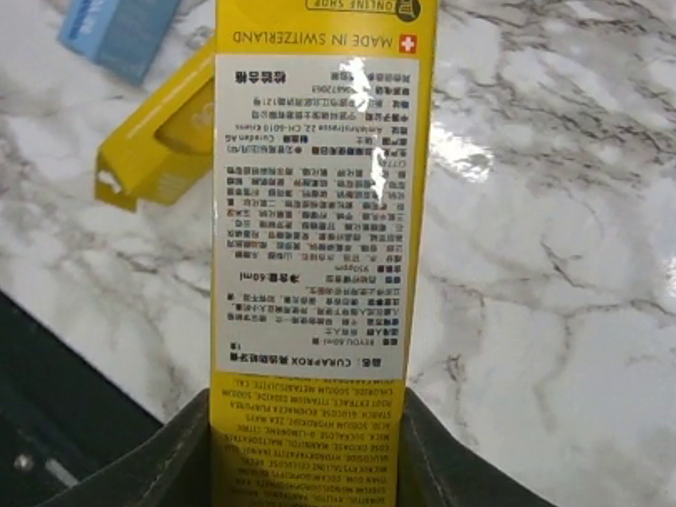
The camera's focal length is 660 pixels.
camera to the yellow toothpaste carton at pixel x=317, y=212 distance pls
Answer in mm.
The camera is 110 mm from the yellow toothpaste carton at pixel x=317, y=212.
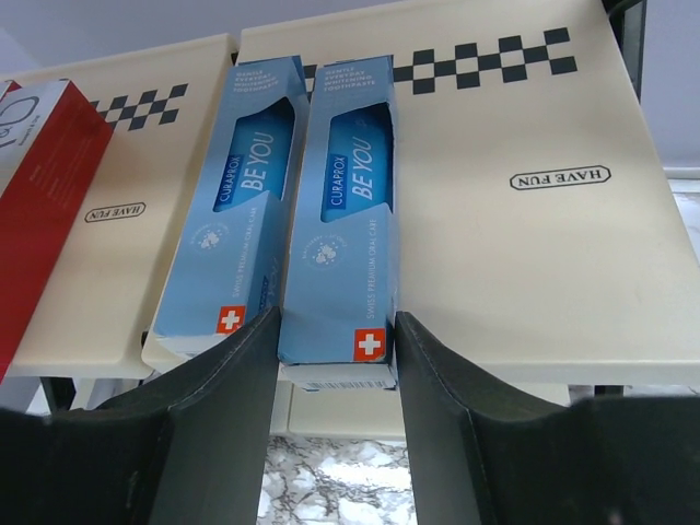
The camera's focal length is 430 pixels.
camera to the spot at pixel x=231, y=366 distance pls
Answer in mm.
The camera is 96 mm from the spot at pixel x=231, y=366.
